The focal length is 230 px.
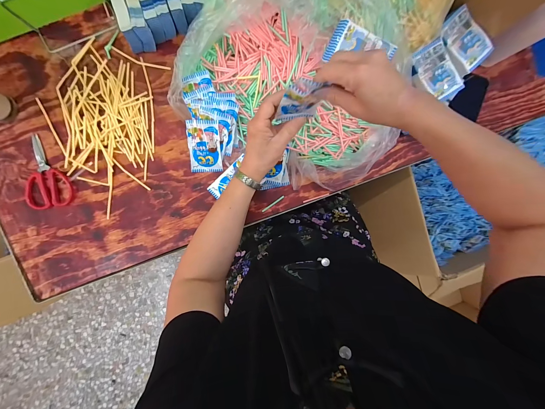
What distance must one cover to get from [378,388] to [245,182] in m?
0.281

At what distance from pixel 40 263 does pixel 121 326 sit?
805 mm

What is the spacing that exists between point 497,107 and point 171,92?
2.438 ft

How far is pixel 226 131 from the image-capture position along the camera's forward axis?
469mm

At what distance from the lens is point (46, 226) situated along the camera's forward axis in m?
0.474

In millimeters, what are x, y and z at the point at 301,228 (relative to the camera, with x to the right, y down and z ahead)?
(68, 57, 539)

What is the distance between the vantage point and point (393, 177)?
0.673m

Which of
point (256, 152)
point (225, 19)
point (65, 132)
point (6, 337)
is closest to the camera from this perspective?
point (256, 152)

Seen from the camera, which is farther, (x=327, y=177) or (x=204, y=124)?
(x=327, y=177)

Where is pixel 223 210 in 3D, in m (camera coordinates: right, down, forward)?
(-0.076, 0.010, 0.361)

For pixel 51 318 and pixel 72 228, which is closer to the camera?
pixel 72 228

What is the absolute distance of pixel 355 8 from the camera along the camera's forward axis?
403mm

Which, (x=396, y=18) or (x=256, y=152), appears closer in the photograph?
(x=256, y=152)

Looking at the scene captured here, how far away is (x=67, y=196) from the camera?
1.544ft

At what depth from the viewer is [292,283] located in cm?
27.4

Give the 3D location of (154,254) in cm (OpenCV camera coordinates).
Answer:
(-25.7, 10.8, 50.6)

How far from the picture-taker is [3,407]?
3.543ft

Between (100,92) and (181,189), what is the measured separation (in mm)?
240

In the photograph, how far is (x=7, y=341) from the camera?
1.051 meters

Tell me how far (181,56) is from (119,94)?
165mm

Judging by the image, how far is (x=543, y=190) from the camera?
234 millimetres

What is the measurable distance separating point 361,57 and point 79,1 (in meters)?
0.662

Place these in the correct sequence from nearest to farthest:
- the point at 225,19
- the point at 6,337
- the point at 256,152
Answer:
the point at 256,152, the point at 225,19, the point at 6,337
